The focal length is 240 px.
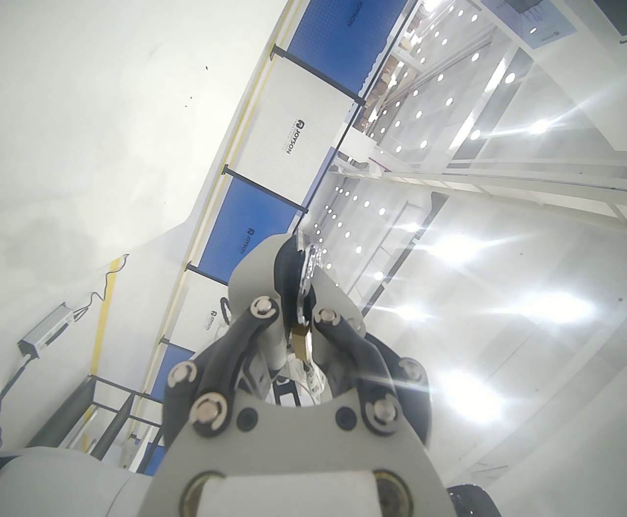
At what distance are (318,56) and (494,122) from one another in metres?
4.254

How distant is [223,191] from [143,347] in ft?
8.018

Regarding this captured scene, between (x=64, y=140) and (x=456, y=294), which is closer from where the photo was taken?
(x=64, y=140)

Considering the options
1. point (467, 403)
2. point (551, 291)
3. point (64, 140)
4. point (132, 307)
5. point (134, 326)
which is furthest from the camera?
point (467, 403)

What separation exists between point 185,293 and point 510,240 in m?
5.903

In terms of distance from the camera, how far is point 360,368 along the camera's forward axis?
8.0 cm

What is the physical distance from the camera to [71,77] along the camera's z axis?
0.162m

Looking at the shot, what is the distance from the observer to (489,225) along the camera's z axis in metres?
4.704

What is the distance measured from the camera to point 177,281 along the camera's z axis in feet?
11.466

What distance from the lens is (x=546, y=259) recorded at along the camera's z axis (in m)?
3.672

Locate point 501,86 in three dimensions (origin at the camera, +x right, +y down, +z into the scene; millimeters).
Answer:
(3970, -3469, 4344)

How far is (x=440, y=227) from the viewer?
575.0 cm

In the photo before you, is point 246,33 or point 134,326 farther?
point 134,326

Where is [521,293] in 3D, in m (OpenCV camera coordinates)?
(3.762, 0.603, 3.864)

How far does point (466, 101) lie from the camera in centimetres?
491.1

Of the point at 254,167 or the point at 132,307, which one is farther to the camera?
the point at 254,167

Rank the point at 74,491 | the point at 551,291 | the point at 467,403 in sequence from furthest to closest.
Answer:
the point at 467,403 > the point at 551,291 > the point at 74,491

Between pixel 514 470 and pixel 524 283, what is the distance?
2.980m

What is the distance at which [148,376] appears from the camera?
432.9 cm

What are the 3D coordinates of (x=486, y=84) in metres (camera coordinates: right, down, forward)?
(3.614, -3.452, 4.331)

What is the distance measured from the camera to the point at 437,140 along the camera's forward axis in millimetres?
5775

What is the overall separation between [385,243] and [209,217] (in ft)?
17.765

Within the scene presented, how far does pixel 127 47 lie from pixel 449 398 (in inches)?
231.52
